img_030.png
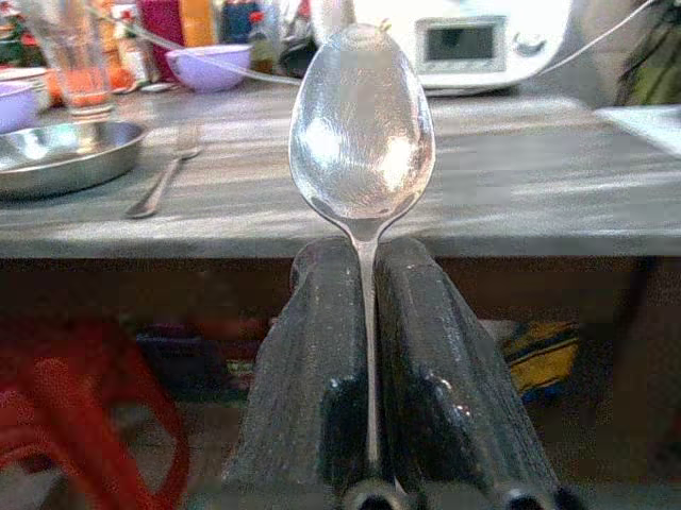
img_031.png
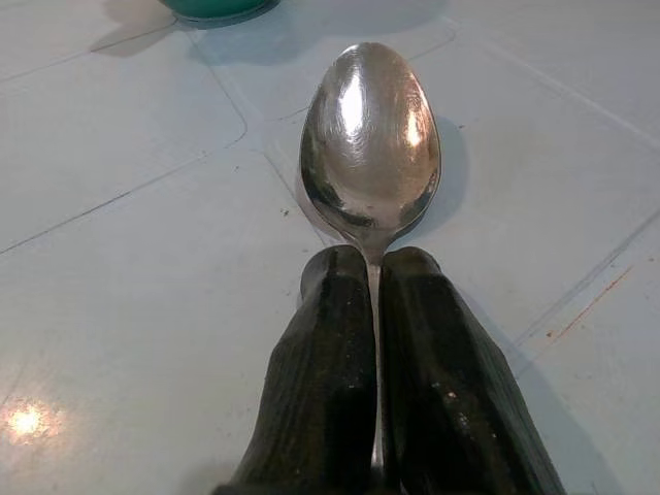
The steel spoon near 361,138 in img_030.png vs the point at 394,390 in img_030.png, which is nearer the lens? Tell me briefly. The point at 394,390 in img_030.png is closest.
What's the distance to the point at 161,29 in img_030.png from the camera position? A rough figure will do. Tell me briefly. Around 79cm.
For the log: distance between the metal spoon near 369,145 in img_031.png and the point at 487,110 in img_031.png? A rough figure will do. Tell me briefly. It comes to 5cm.
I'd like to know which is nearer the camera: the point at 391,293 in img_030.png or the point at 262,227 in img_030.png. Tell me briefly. Going with the point at 391,293 in img_030.png.
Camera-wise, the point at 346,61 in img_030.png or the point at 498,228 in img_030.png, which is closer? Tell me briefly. The point at 346,61 in img_030.png is the nearer one.
